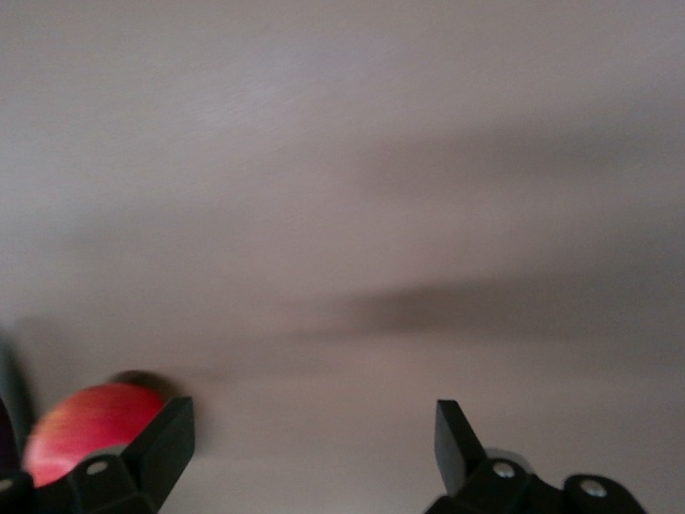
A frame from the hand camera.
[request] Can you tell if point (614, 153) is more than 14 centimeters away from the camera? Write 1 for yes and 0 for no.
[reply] 1
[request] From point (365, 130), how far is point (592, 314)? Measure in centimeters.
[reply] Taking depth into account, point (365, 130) and point (592, 314) are 16.1 centimeters apart.
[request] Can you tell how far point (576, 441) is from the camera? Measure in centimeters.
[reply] The camera sees point (576, 441) at a depth of 25.2 centimeters.
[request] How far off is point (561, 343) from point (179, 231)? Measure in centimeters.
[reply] Point (179, 231) and point (561, 343) sit about 23.7 centimeters from each other.
